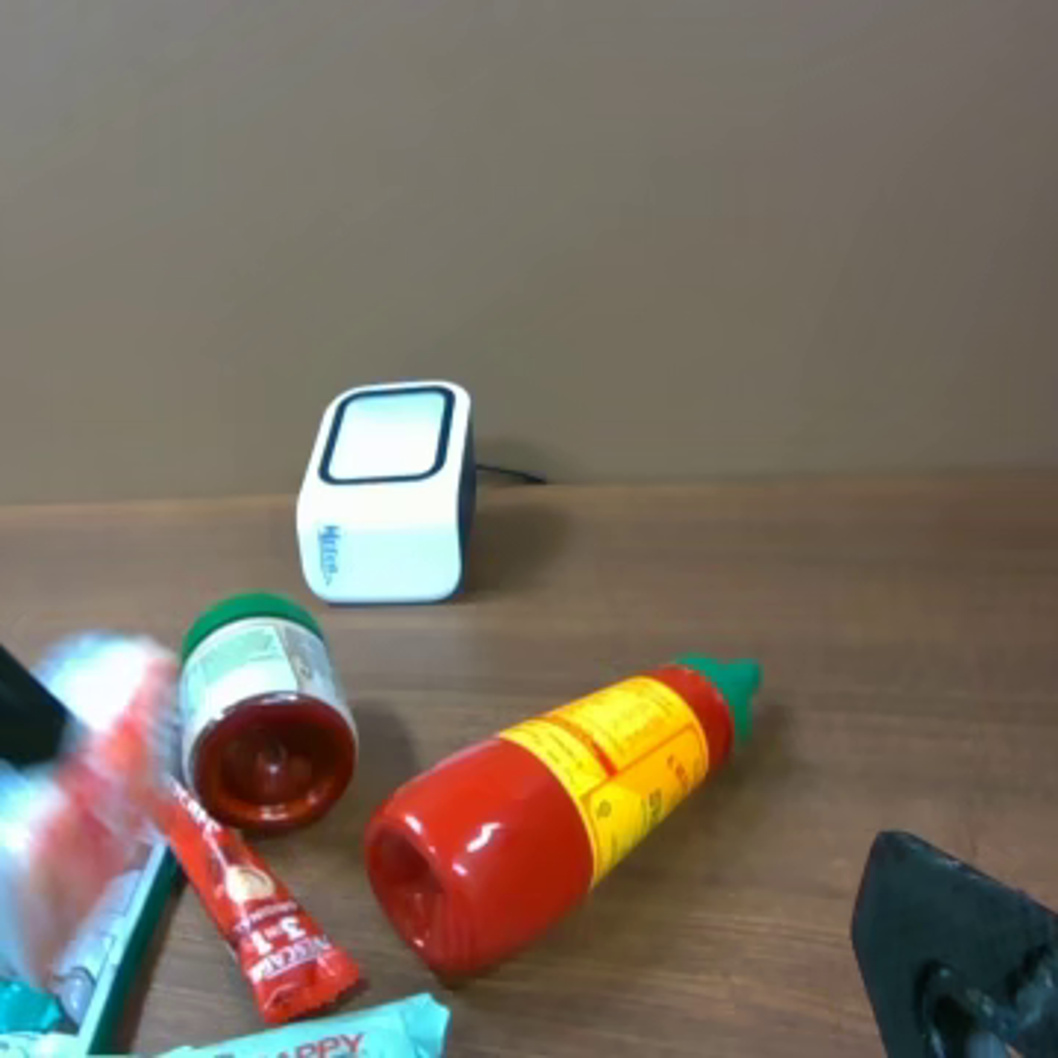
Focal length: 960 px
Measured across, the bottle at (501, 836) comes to 50 millimeters.
